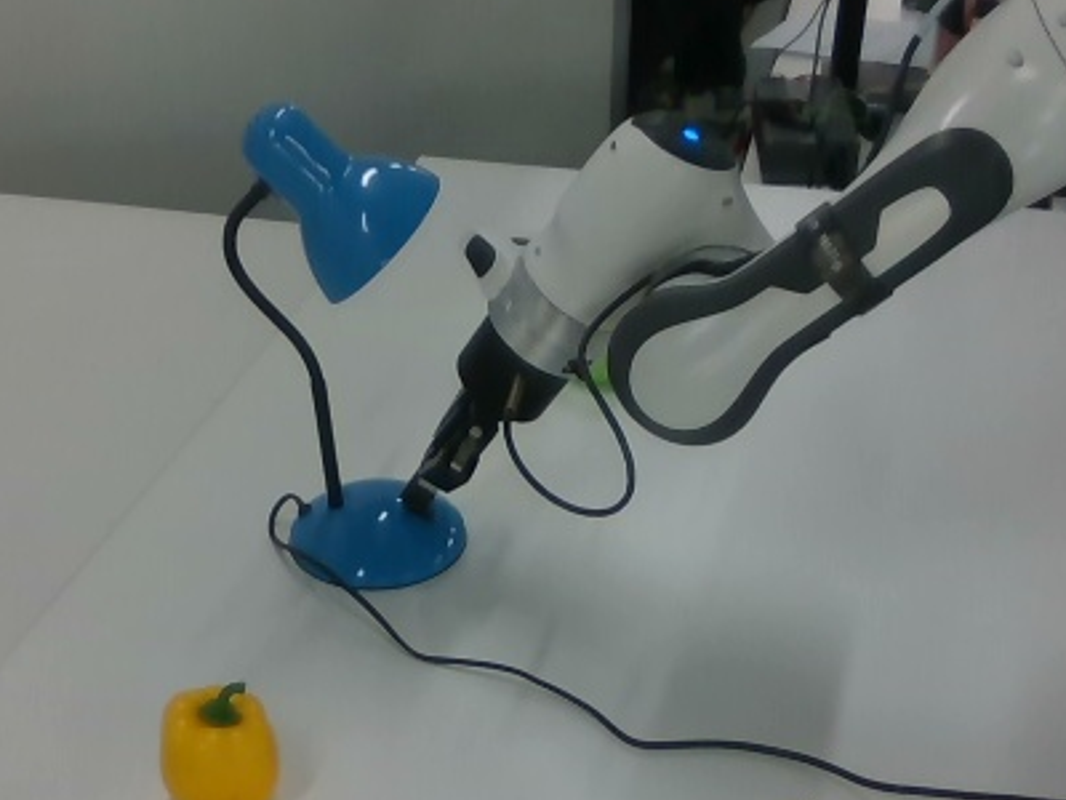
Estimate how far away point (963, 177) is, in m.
0.897
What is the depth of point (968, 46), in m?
0.918
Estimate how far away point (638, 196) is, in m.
1.019
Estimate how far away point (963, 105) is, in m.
0.901
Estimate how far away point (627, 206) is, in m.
1.024
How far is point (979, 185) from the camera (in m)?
0.898
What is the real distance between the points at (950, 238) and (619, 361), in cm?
20.5
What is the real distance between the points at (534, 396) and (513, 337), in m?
0.051
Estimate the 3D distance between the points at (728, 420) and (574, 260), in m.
0.158
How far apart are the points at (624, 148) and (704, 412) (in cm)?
17.9
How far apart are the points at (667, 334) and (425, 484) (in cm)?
30.1
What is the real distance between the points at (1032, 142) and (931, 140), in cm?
5.5
